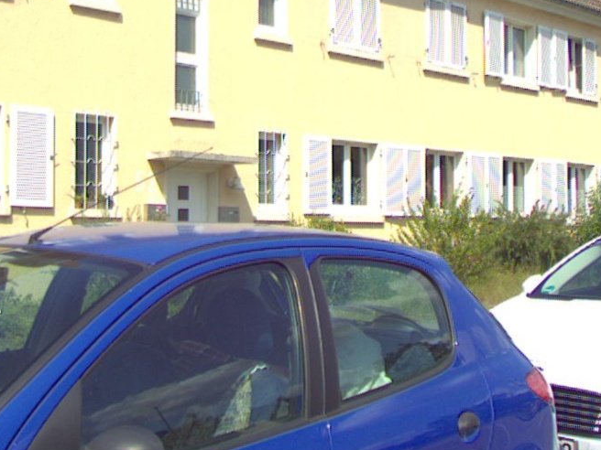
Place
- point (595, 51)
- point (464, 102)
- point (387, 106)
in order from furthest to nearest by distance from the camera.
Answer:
point (595, 51), point (464, 102), point (387, 106)

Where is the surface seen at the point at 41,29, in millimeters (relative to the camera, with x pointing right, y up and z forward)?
(-3573, 2604, 12169)

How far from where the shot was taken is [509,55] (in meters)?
20.8

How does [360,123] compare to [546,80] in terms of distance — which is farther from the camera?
[546,80]

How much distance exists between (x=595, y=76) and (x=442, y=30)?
6.04m

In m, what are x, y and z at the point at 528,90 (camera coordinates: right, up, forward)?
(4.89, 2.85, 20.87)

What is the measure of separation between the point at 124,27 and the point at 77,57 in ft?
3.10

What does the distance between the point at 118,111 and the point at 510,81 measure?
10252 mm

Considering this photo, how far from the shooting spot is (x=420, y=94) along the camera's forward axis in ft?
59.6

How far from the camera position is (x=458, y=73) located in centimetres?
1905

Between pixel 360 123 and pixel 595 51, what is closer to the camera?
pixel 360 123

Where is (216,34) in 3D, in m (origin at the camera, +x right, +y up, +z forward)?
(-1.36, 2.93, 14.44)

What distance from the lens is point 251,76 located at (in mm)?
14987

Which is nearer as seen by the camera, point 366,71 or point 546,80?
point 366,71

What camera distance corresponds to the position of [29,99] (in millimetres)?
12045

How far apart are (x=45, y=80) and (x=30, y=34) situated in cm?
63

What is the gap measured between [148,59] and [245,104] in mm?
2022

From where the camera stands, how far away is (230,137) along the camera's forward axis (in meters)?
14.7

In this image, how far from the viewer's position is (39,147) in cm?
1211

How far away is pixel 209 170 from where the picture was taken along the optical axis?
1441 centimetres

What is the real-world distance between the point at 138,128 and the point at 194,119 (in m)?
1.06

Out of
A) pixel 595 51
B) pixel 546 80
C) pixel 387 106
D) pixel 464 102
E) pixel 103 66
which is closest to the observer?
pixel 103 66

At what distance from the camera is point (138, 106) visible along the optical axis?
13.4 metres
